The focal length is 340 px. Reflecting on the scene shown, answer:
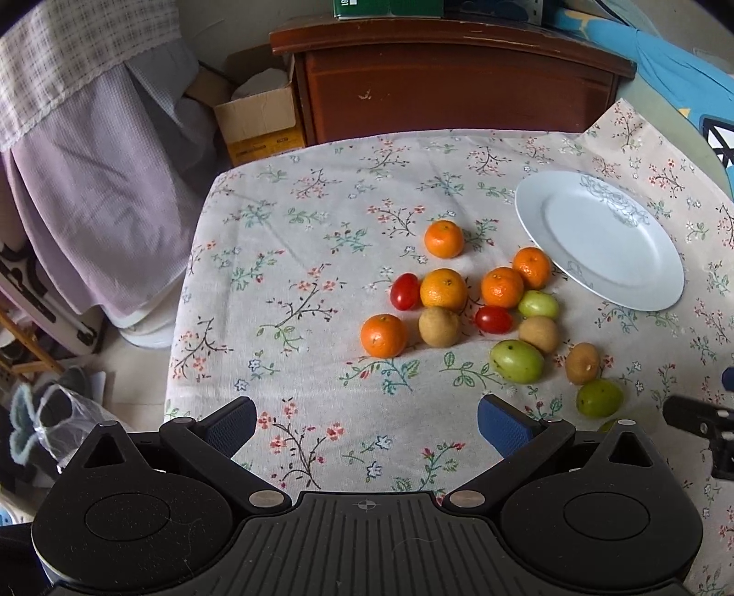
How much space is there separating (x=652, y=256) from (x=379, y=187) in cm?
30.7

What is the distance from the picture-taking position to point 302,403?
8.29 inches

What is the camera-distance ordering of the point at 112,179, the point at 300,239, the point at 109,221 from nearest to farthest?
the point at 300,239, the point at 112,179, the point at 109,221

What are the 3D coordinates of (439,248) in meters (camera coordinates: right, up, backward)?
(0.057, 0.055, -0.265)

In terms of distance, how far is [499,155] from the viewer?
359 millimetres

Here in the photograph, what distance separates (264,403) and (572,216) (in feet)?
1.098

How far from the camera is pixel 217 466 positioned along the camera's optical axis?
7.1 cm

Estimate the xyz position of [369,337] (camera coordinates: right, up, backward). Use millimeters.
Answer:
(0, -13, -214)

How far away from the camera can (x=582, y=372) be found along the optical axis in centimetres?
19.1

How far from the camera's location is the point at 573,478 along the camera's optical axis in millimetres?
60

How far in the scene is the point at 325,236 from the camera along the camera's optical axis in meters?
0.302

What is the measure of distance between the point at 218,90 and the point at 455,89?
1.441 ft

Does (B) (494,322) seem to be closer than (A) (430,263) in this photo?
Yes

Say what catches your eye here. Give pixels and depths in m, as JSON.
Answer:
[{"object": "brown cardboard carton", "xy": [261, 123], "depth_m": 0.452}]

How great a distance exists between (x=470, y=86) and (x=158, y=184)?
449 mm

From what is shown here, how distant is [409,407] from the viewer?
20.7cm

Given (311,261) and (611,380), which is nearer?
(611,380)

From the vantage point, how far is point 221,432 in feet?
0.349
